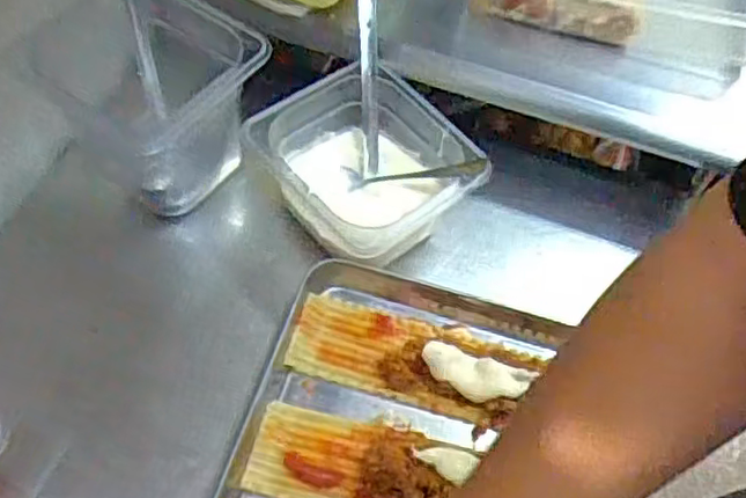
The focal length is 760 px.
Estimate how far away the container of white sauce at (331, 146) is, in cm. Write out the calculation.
Edges: (292, 94), (428, 237)
Physical span ≈ 18.2 cm
Span in pixels = √((428 - 292)² + (237 - 94)²) = 197 px
Distance = focal length × physical span / span in pixels = 760 × 18.2 / 197 = 70.2 cm
